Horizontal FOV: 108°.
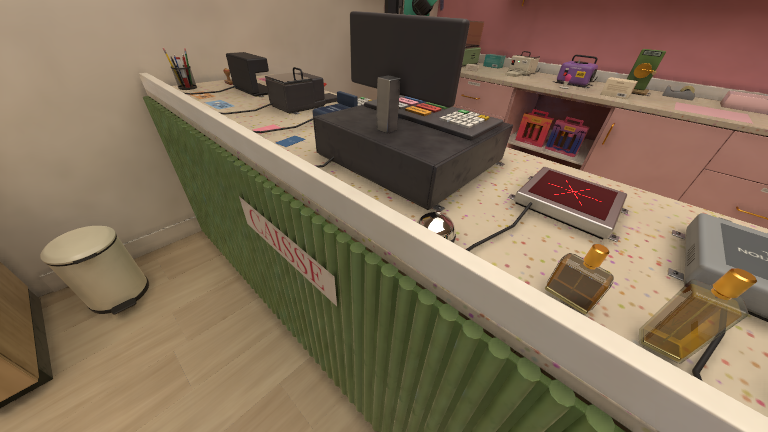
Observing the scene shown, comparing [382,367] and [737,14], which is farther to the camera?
[737,14]

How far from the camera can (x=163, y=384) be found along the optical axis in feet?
3.730

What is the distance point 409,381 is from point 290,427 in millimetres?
695

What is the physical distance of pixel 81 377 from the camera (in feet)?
3.753

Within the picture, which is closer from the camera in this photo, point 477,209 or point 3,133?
point 477,209

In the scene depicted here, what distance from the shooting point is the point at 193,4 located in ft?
4.543

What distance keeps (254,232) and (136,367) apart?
0.845 metres

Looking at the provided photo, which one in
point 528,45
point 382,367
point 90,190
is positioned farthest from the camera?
point 528,45

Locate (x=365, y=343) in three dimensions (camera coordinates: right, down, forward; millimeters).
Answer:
(-48, 333, 730)

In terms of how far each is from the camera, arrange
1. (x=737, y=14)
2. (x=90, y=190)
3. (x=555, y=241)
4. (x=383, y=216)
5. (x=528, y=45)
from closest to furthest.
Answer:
(x=383, y=216)
(x=555, y=241)
(x=90, y=190)
(x=737, y=14)
(x=528, y=45)

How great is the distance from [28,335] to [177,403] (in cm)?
70.0

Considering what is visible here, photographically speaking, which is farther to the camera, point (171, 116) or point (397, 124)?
point (171, 116)

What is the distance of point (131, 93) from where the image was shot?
135.8cm

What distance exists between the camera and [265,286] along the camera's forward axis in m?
1.268

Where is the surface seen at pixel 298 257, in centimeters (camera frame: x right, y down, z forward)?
(-24.4, 11.8, 79.5)

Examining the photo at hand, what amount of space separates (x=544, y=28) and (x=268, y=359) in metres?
2.918

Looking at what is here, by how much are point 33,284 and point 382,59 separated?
202.4cm

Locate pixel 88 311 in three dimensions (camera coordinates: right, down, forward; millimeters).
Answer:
(-1461, 472, 1381)

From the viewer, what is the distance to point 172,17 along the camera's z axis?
4.427ft

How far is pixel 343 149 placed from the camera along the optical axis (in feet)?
2.470

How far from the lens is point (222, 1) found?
4.798ft

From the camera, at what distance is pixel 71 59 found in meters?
1.178

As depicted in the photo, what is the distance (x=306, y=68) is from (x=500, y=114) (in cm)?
144.2
